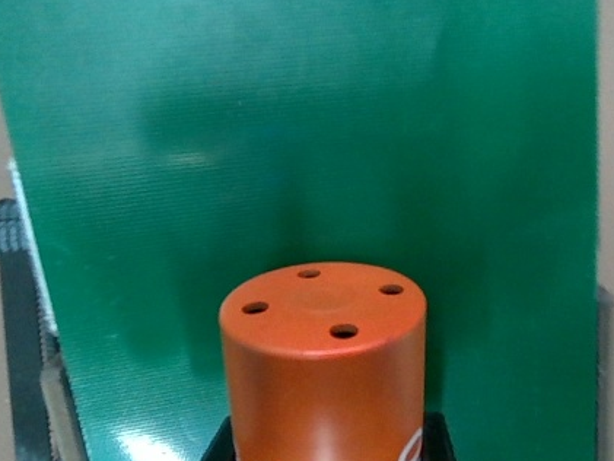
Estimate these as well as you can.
[request] Give an estimate of the distance between the cylinder at pixel (323,400) and the surface at (54,115). (in inches) Spell it out.
[reply] four inches
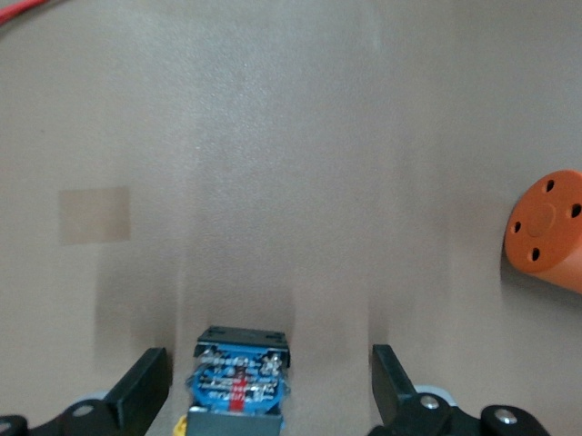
[request] Give an estimate of the distance between the button at pixel (237,377) and the surface at (453,151). (in inches) Spell it out.
[reply] five inches
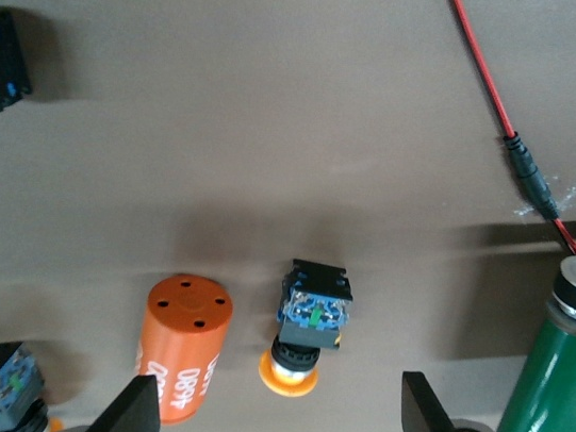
[request] Give an estimate of the distance between the surface at (517,252) and the button at pixel (308,322). (in inches) Spell it out.
[reply] five inches
